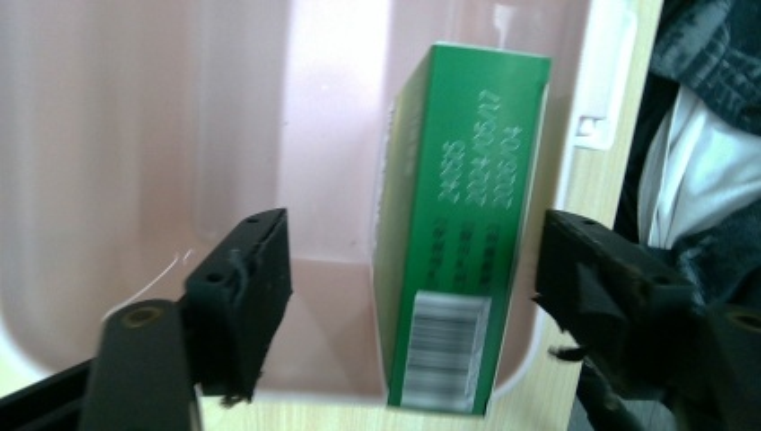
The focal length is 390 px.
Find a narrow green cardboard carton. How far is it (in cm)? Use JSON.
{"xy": [465, 119], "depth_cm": 8.9}
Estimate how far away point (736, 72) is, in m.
0.28
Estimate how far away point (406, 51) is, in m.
0.22
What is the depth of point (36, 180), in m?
0.12
